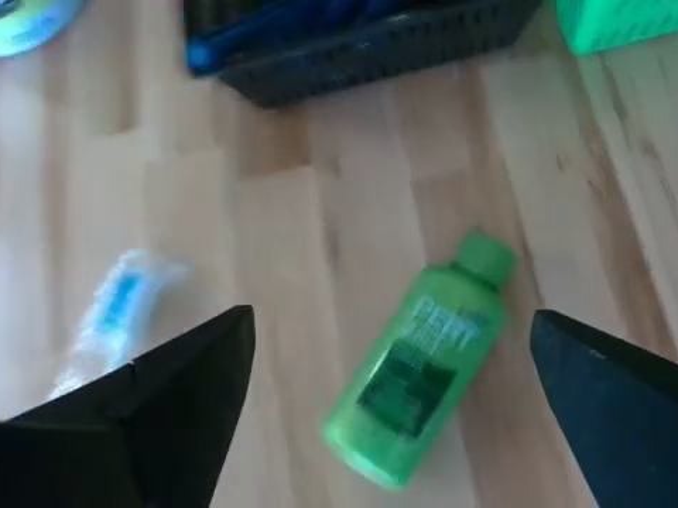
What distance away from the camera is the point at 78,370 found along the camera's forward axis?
0.22 meters

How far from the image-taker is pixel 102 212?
24.7cm

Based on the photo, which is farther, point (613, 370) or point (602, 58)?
point (602, 58)

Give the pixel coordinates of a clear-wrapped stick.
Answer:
[113, 313]

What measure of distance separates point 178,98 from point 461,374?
20.6 cm

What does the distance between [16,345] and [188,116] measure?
0.484 ft

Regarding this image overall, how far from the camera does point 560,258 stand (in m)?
0.19

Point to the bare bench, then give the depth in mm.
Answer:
(281, 254), 220 mm

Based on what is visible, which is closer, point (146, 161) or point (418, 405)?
point (418, 405)

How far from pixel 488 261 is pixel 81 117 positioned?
0.24 meters

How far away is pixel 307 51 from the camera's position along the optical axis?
0.613 feet

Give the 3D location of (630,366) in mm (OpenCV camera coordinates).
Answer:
(49, 19, 74)

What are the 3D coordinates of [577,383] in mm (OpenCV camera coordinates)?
(47, 25, 87)

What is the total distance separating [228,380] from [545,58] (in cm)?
21.2

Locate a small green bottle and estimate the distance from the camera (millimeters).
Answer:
[420, 359], 174 millimeters

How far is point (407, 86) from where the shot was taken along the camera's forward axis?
22.8 cm

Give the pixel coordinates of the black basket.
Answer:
(355, 57)

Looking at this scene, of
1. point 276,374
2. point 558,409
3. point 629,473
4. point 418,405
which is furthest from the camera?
point 276,374

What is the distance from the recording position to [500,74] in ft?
0.72

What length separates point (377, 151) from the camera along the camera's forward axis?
0.22 meters

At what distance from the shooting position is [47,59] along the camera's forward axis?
28.2 centimetres
